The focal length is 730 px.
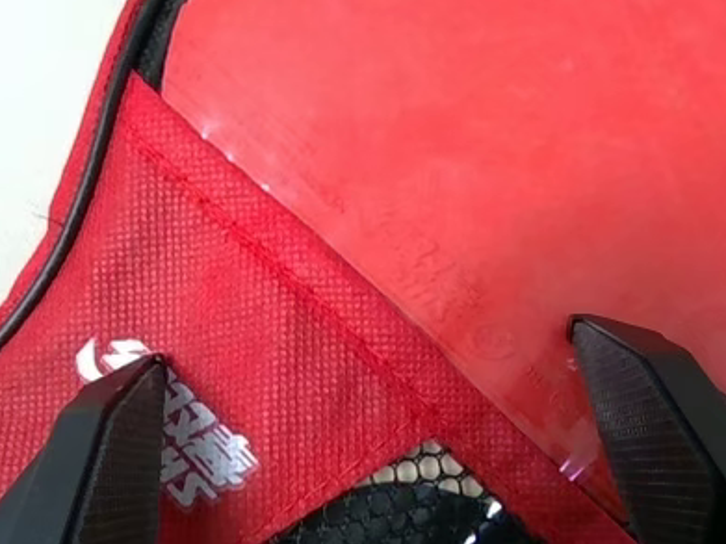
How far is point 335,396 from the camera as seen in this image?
133 mm

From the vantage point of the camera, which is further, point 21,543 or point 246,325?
point 246,325

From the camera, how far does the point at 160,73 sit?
0.147 metres

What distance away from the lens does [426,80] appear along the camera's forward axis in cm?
14.6

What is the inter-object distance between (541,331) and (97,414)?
0.083 metres

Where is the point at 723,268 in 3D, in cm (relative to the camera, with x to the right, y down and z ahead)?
(7.0, -0.1, 14.1)

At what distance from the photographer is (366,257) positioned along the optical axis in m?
0.142

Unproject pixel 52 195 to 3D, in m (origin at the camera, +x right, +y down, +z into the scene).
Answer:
(-0.060, -0.015, 0.143)

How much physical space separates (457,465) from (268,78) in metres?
0.083

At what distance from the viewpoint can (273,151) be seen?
0.477 feet

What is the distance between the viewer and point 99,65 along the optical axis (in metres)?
0.144

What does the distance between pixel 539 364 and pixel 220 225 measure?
6.6 centimetres

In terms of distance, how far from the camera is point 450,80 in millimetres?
146

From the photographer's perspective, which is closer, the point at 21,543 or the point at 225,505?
the point at 21,543

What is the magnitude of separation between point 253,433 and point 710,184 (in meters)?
0.100

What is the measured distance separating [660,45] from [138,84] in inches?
3.99

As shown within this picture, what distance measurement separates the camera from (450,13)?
0.146 meters

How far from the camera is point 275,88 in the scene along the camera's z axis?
14.6 centimetres

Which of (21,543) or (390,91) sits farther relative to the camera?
(390,91)

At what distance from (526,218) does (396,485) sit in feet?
0.187

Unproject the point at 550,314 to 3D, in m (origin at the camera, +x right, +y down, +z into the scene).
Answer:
(0.036, 0.008, 0.142)
